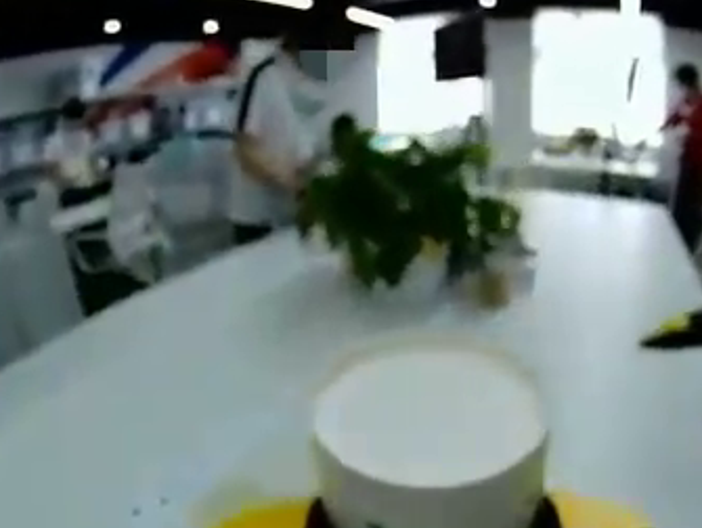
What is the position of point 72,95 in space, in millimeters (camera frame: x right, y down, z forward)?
(-3108, -1885, 3955)

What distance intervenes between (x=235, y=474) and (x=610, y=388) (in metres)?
0.472

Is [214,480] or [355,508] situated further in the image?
[214,480]

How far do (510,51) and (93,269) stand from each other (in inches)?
190.82

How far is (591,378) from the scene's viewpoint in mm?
520

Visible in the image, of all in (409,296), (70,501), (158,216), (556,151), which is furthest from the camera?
(556,151)

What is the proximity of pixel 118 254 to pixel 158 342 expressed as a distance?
188.8 centimetres

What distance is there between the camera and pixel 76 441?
487 millimetres

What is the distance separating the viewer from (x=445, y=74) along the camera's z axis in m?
2.140

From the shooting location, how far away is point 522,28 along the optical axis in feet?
14.850

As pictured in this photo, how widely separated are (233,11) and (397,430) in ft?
20.774

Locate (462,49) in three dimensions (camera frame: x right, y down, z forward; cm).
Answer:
(50.1, -106.0, 196.1)

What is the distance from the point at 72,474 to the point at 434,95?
5.636 metres

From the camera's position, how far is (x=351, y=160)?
2.426 ft

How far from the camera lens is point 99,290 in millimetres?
2370

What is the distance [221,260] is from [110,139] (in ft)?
13.753

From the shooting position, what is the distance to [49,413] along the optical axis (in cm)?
54.5

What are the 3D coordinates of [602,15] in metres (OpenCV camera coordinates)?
(2.675, -2.924, 3.914)

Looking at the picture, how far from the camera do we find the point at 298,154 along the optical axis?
1.419 metres

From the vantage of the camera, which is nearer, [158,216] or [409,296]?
[409,296]

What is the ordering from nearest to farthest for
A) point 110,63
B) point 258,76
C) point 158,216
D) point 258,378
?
point 258,378, point 258,76, point 158,216, point 110,63

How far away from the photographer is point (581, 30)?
4.120m

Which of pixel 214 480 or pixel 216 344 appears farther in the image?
pixel 216 344
